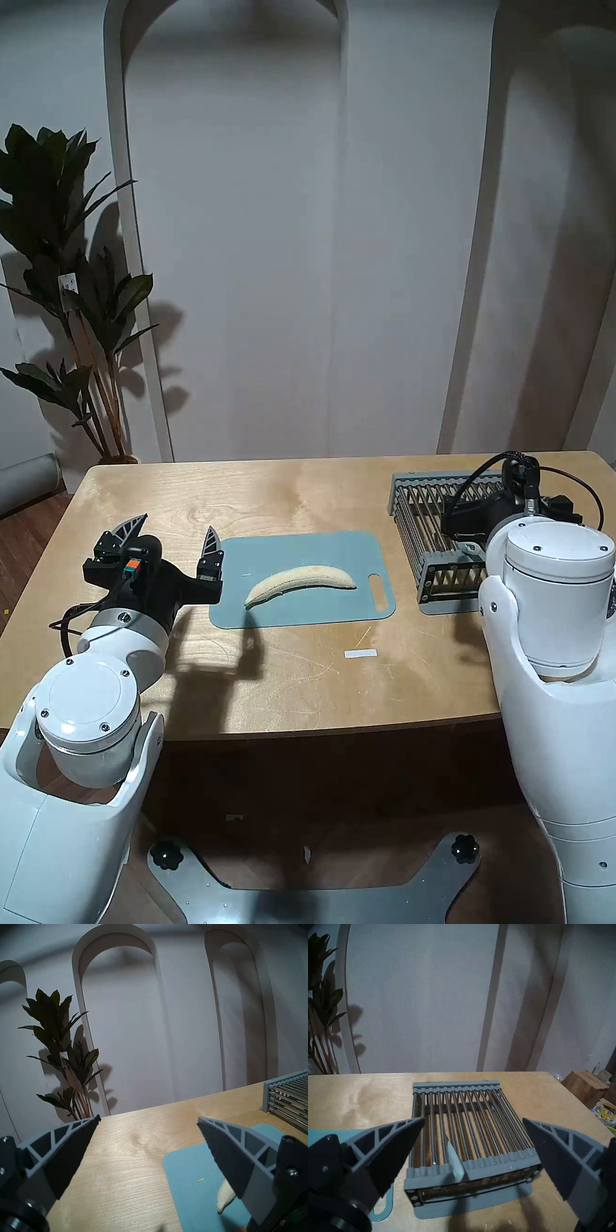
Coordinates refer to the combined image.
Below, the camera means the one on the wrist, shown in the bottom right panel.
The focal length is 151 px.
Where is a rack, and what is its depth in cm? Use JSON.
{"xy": [471, 1128], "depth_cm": 26.3}
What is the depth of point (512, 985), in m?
1.49
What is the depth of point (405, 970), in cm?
119.0
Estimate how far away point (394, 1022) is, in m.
1.41
